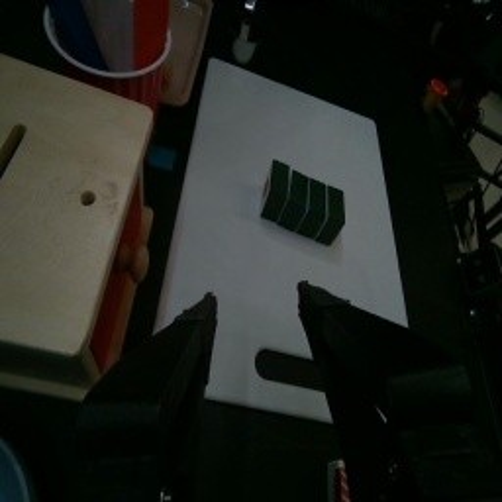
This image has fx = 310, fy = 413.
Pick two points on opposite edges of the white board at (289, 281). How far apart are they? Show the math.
Actual span ≈ 36.3 cm
Edges: (264, 408), (325, 102)
Span in pixels = √((325 − 264)² + (408 − 102)²) = 312 px
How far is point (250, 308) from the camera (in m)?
0.305
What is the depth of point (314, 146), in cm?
43.1
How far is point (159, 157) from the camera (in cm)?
34.8
